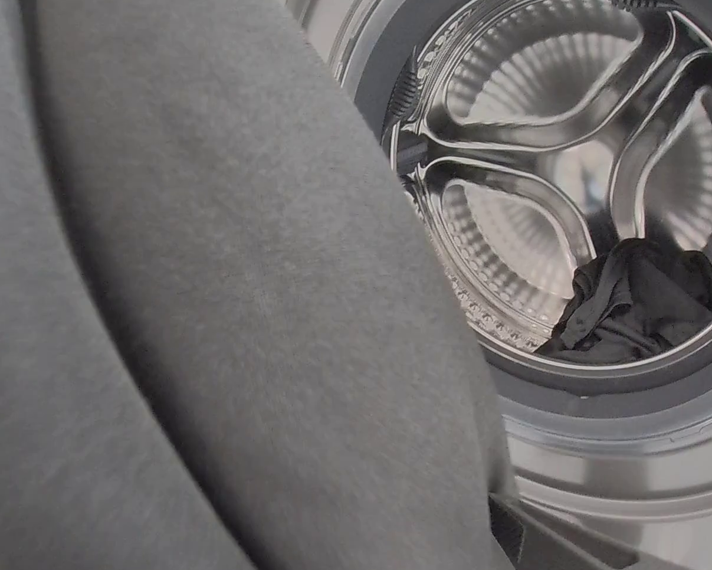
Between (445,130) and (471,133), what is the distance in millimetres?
43

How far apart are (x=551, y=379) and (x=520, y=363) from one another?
1.28 inches

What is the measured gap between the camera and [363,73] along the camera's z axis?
191 mm

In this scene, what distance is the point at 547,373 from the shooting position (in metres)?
0.233

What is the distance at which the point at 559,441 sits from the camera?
182 mm

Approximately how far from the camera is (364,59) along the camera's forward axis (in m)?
0.186

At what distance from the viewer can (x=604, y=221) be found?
327 mm

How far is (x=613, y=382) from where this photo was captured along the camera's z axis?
0.189m

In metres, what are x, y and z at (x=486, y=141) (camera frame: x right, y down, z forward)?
(0.190, -0.213, 0.424)

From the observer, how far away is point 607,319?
251 millimetres

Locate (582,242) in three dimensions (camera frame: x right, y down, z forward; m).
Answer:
(0.293, -0.065, 0.356)

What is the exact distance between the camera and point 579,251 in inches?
14.34

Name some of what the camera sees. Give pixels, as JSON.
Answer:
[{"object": "garment", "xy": [211, 363]}]
